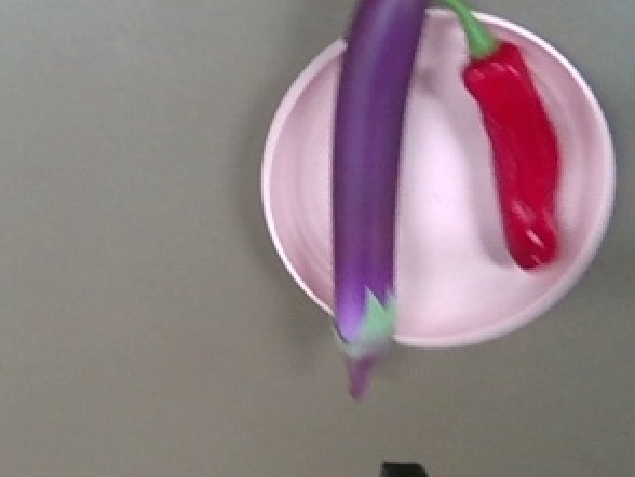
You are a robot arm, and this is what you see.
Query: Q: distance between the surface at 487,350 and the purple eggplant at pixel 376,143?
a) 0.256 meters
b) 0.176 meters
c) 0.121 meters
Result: b
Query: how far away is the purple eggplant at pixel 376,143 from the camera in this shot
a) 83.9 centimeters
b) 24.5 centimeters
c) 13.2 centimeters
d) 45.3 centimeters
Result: d
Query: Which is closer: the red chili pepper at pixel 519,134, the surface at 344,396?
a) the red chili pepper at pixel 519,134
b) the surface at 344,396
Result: a
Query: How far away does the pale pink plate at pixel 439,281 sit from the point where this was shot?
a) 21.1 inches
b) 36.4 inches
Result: a
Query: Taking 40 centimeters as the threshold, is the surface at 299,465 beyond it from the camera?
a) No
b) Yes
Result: b
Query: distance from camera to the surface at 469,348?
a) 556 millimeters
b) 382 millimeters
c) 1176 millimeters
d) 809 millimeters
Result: a
